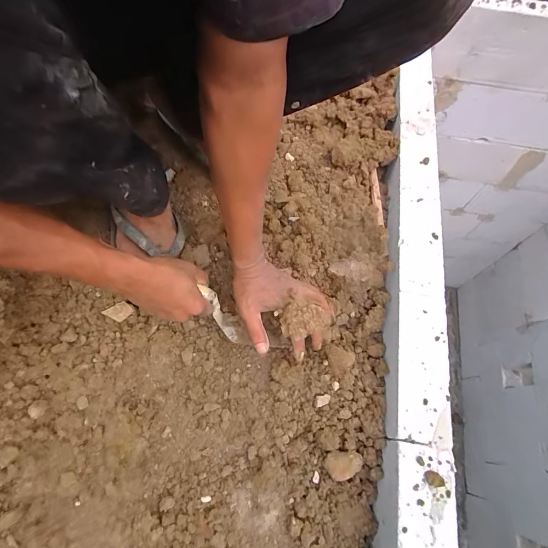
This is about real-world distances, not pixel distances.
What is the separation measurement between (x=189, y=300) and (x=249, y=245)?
0.353 feet

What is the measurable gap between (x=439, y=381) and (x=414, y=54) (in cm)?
41.6

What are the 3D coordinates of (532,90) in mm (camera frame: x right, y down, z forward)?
(738, -524, 976)

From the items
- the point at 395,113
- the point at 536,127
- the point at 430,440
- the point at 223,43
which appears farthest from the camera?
the point at 536,127

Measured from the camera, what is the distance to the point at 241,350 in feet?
1.773

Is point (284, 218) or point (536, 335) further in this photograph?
point (536, 335)

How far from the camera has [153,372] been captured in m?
0.502

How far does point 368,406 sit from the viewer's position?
51.8cm

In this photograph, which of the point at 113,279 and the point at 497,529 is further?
the point at 497,529

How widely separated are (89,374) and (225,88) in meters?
0.427

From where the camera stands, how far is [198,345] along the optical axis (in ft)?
1.752

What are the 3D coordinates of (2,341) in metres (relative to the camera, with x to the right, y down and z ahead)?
(-0.336, 0.083, 0.424)

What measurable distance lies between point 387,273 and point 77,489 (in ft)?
1.807

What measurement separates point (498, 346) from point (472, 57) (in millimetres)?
1324

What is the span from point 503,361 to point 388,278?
1448 mm

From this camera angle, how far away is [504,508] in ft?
4.744

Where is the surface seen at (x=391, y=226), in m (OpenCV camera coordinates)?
(0.214, -0.086, 0.624)

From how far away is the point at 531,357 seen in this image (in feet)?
4.868

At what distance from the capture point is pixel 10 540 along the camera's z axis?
1.290ft

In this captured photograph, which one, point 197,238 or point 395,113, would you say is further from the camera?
point 395,113

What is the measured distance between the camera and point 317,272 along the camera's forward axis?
23.28 inches

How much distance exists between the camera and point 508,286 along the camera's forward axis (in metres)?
1.690

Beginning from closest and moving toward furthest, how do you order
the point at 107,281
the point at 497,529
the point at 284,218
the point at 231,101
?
the point at 231,101, the point at 107,281, the point at 284,218, the point at 497,529
